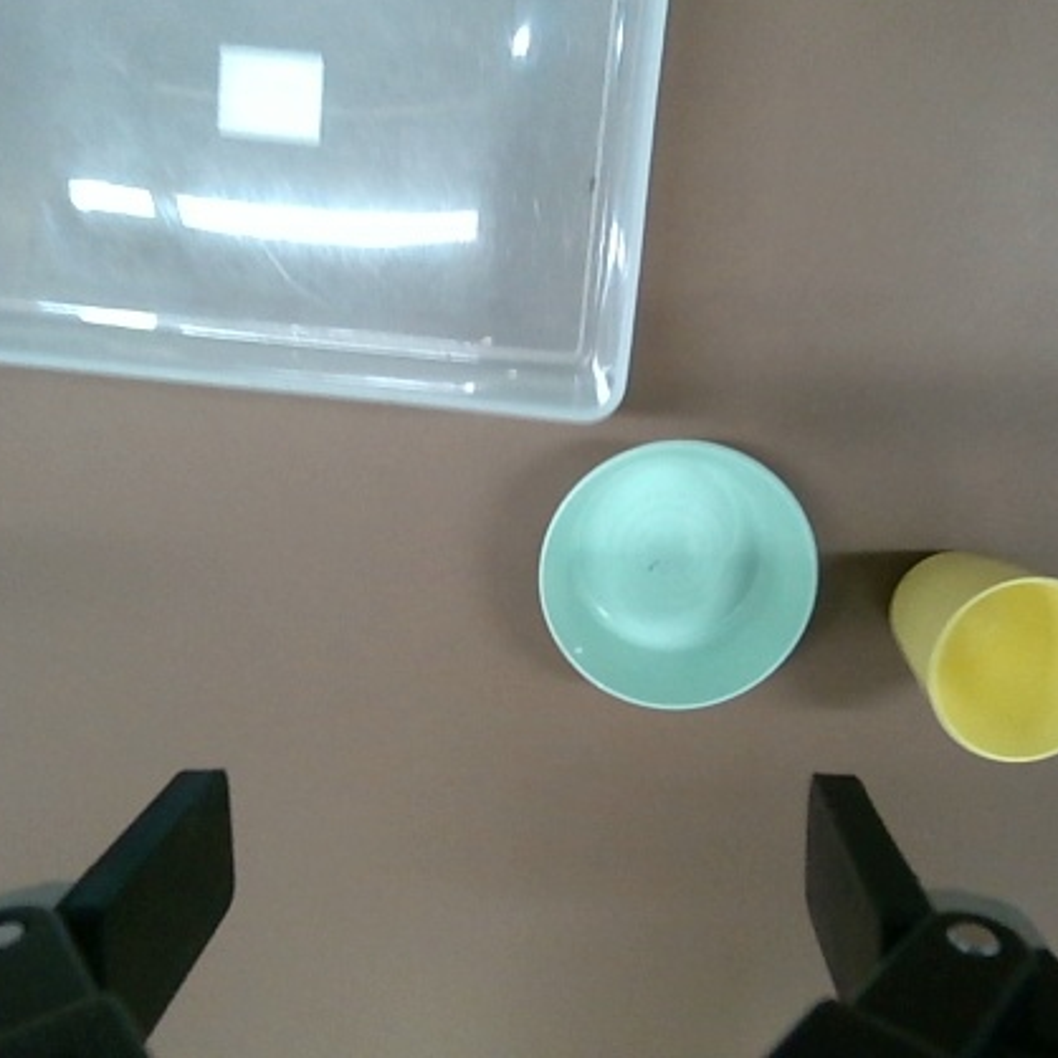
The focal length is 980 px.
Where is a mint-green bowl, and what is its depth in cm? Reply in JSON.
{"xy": [682, 558], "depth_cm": 46.9}
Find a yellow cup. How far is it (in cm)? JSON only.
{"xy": [1013, 651], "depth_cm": 45.4}
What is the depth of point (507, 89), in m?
0.432
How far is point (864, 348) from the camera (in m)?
0.452
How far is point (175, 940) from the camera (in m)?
0.131
